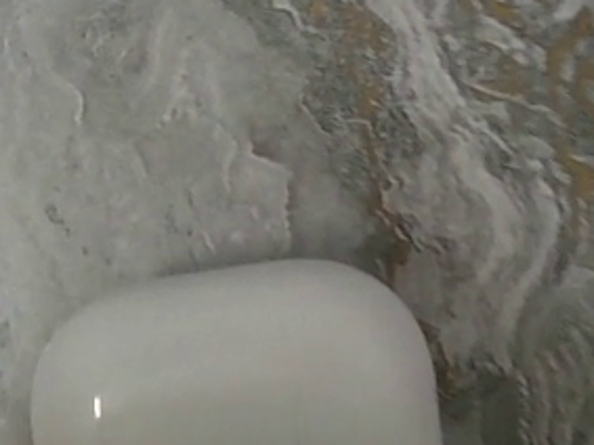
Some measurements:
Query: How far does the point at (336, 122) lie from the point of view of this shot (centimeters)?
Result: 10.0 cm.
Query: depth from camera for the point at (494, 420)
I need it in centimeters.
Result: 10.1 cm.
Query: Looking at this photo, what's the depth of the point at (425, 324) (centimeters)?
Result: 10.1 cm.
Query: depth of the point at (187, 70)
I need it in centimeters.
Result: 10.0 cm.
Query: What depth does the camera see the point at (263, 326) at (centimeters)?
Result: 8.3 cm.
Query: Camera distance of the point at (250, 265) (centimeters)?
Result: 9.2 cm.
